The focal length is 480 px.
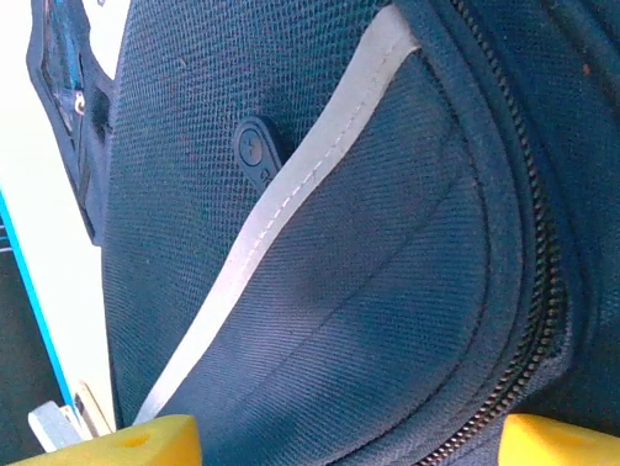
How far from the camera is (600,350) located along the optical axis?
0.078m

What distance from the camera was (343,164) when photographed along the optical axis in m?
0.092

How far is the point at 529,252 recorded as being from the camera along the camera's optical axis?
7.3cm

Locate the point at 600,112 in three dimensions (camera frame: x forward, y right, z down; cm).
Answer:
(7.4, 4.6, -1.9)

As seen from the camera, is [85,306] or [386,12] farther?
[85,306]

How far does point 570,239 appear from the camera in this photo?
7.6cm

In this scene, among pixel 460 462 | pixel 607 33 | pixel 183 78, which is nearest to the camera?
pixel 607 33

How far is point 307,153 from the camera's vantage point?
9.6 centimetres

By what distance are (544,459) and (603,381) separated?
0.76 inches

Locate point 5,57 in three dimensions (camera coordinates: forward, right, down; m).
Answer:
(0.600, -0.357, -0.206)

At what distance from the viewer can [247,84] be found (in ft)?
0.336

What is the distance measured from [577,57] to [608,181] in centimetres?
2.0

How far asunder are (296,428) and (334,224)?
47 millimetres

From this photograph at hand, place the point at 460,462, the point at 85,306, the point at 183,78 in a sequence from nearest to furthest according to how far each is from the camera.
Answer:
the point at 460,462
the point at 183,78
the point at 85,306

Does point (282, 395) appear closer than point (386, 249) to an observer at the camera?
No

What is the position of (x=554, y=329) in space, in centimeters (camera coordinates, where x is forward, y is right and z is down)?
(7.7, 4.0, 1.6)

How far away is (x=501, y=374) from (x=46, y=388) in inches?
31.30

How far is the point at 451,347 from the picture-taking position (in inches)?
3.17

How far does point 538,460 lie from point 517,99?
5.7cm

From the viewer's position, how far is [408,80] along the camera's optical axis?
3.12 inches

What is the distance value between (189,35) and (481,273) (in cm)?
8.2

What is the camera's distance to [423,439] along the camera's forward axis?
0.085 meters
